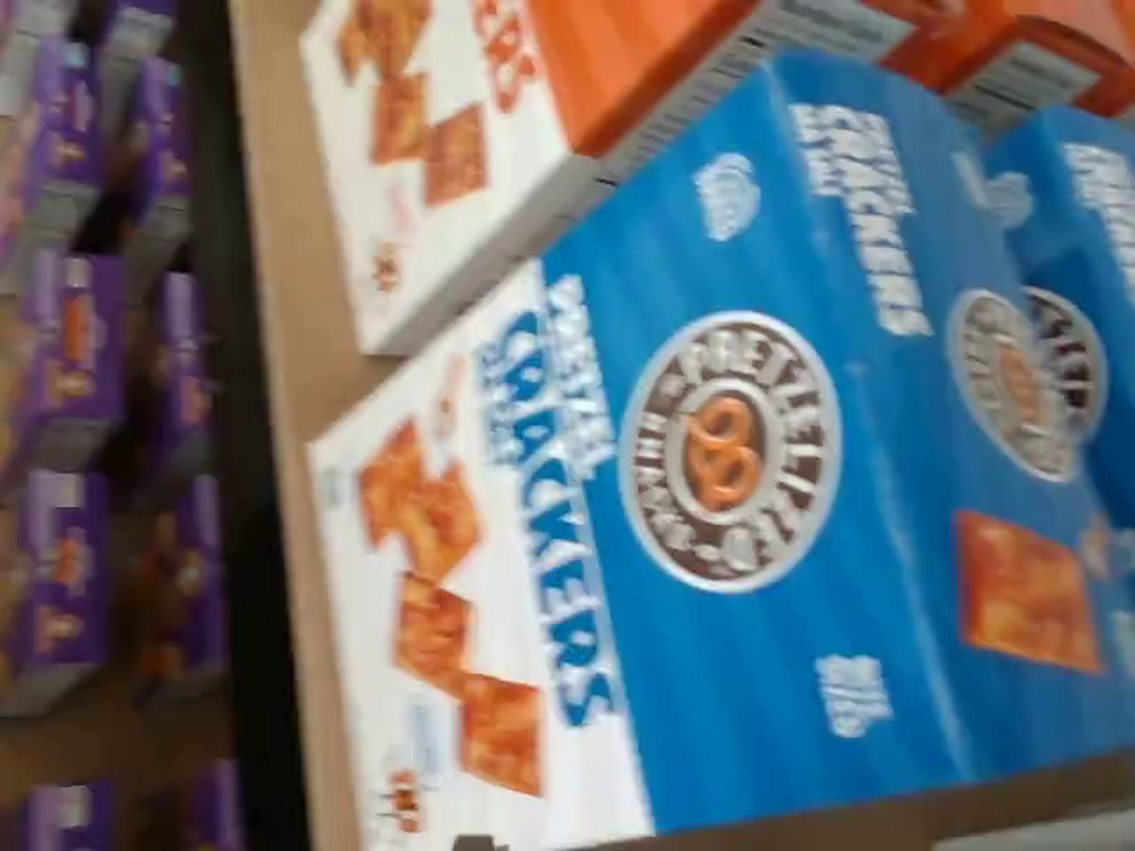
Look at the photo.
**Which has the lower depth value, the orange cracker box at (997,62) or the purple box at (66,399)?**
orange cracker box

